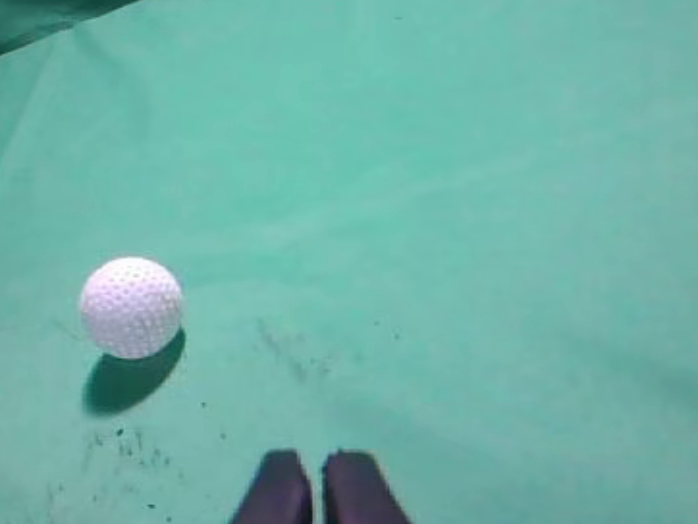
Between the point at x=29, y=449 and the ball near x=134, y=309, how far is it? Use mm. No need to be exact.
69 millimeters
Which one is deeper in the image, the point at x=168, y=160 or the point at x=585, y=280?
The point at x=168, y=160
